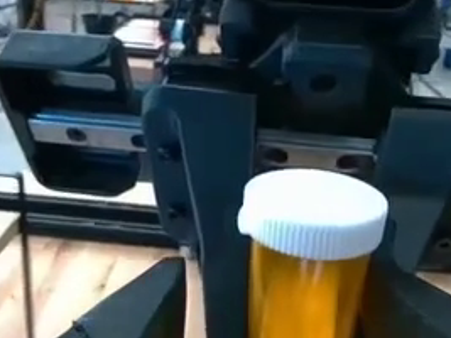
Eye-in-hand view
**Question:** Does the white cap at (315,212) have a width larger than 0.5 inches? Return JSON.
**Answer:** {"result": true}

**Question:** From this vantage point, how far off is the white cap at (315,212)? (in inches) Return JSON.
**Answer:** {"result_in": 3.8}

